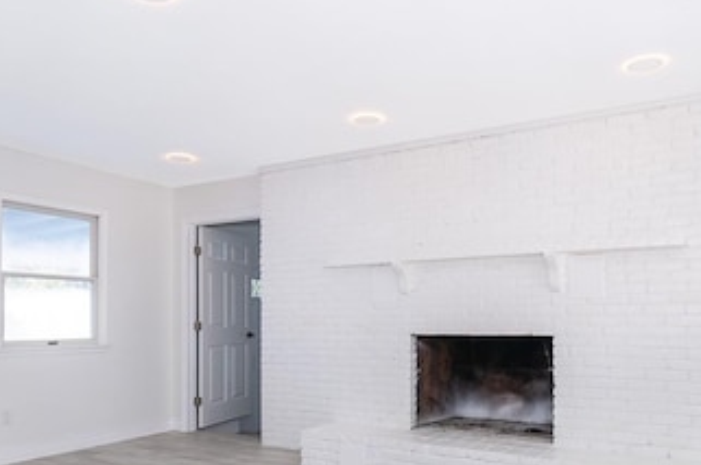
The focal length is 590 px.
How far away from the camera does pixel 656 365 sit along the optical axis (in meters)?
3.59

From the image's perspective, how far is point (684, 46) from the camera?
3027mm

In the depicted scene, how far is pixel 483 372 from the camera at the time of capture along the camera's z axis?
15.3 feet

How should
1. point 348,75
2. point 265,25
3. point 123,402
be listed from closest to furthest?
point 265,25
point 348,75
point 123,402

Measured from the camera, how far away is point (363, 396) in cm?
473

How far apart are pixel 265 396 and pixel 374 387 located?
1133mm

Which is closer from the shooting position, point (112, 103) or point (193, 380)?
point (112, 103)

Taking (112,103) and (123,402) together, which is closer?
(112,103)

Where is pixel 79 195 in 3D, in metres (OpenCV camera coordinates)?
(-2.39, -0.30, 5.48)

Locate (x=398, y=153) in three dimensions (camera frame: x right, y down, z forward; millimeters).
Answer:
(392, -593, 4784)

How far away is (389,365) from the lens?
15.2 ft

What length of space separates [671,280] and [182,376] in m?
4.65

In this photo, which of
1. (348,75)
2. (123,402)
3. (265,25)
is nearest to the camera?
(265,25)

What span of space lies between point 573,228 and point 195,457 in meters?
3.48

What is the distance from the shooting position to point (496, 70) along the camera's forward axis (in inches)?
133

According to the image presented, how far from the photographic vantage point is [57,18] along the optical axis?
2.88m

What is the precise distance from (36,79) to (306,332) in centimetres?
269

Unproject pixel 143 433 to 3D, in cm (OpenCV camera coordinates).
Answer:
(-203, 200, 575)

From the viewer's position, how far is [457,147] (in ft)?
14.8

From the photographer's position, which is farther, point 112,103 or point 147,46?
point 112,103

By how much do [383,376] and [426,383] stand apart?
1.18 feet

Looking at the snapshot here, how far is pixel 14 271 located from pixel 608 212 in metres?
4.62

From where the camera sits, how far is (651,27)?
9.35 ft
